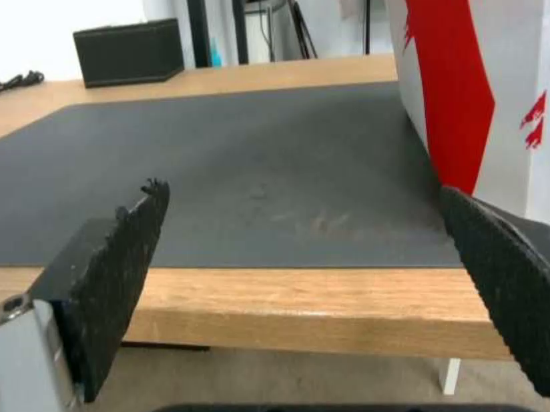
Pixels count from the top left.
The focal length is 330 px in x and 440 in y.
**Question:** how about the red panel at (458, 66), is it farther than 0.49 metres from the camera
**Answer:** no

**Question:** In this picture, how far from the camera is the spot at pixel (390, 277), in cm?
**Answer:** The depth is 21 centimetres.

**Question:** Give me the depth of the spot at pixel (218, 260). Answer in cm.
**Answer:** About 24 centimetres from the camera.

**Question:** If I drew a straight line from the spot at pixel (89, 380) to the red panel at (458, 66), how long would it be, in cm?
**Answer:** Roughly 23 centimetres.

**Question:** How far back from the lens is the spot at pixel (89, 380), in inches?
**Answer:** I'd estimate 3 inches.

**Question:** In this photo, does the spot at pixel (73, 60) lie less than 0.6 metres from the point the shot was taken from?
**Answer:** no

